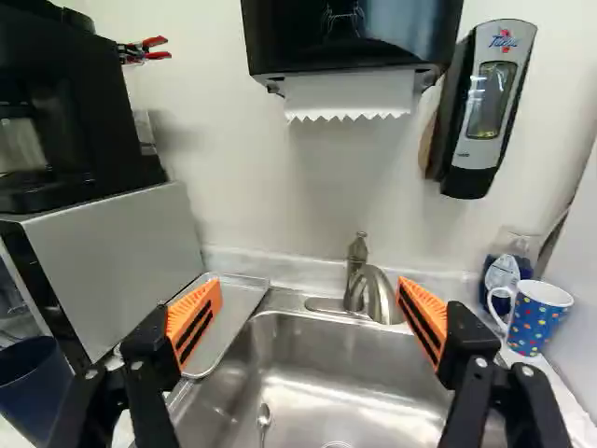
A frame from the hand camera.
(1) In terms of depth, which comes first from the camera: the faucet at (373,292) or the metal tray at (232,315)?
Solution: The faucet
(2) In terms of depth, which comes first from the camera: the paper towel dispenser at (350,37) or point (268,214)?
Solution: The paper towel dispenser at (350,37)
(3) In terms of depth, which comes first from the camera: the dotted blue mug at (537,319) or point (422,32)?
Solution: Point (422,32)
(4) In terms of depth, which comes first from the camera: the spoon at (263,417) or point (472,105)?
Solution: Point (472,105)
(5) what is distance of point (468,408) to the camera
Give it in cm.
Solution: 8.6 cm
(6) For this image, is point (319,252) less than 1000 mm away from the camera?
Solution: Yes
